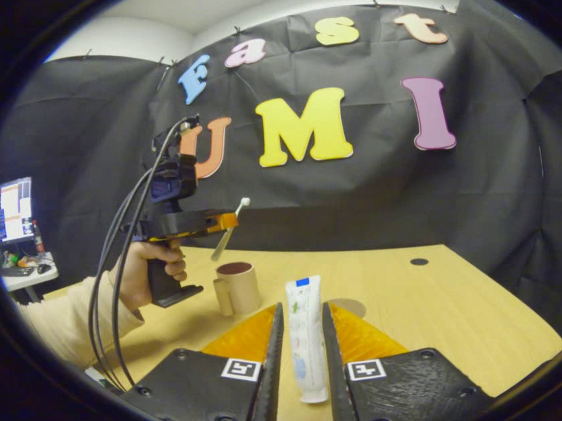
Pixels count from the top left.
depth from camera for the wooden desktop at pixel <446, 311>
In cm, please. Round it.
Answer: Roughly 25 centimeters.
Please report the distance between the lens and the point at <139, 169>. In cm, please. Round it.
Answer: Roughly 106 centimeters.
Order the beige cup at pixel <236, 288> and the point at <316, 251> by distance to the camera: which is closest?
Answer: The beige cup at pixel <236, 288> is closer to the camera.
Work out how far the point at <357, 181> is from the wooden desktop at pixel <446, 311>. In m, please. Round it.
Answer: Approximately 0.53 meters.
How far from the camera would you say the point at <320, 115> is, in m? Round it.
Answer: Looks like 0.73 meters.
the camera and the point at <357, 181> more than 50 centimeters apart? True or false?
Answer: true
